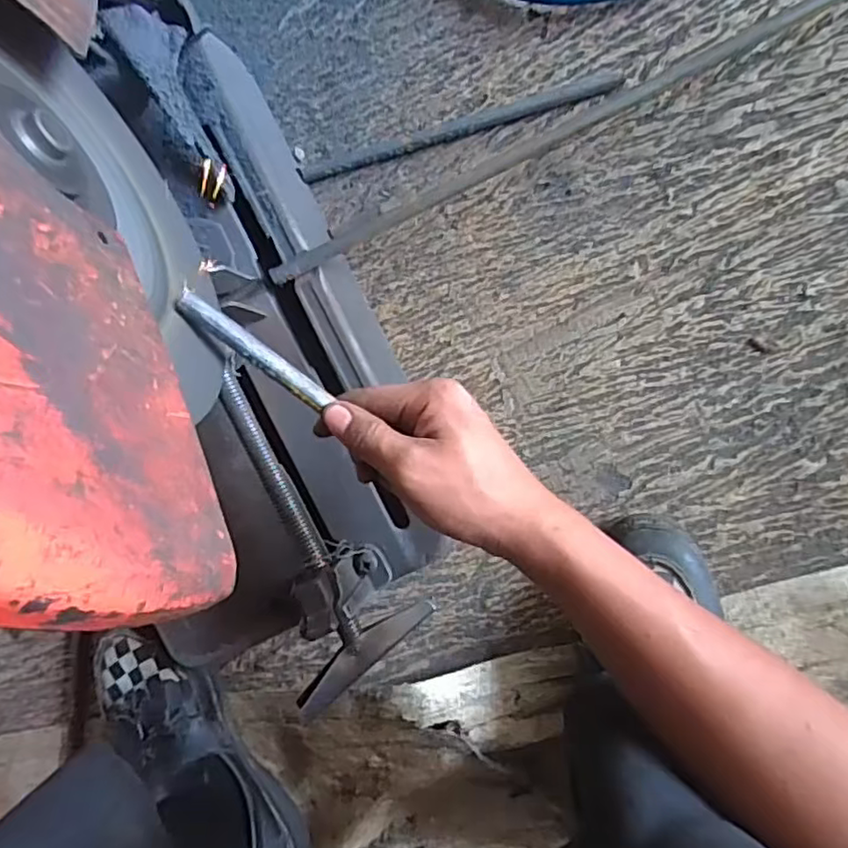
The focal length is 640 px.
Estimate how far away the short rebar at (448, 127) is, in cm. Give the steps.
Edge pixels: (302, 178), (623, 77)
Physical size ≈ 26.4 cm
Size in pixels = √((623 − 302)² + (178 − 77)²) = 337 px
Distance from the camera = focal length × physical size / size in pixels = 640 × 26.4 / 337 = 50.1 cm
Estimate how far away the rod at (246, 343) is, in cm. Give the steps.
Edge pixels: (179, 297), (329, 405)
Physical size ≈ 9.3 cm
Size in pixels = √((329 − 179)² + (405 − 297)²) = 185 px
Distance from the camera = focal length × physical size / size in pixels = 640 × 9.3 / 185 = 32.2 cm
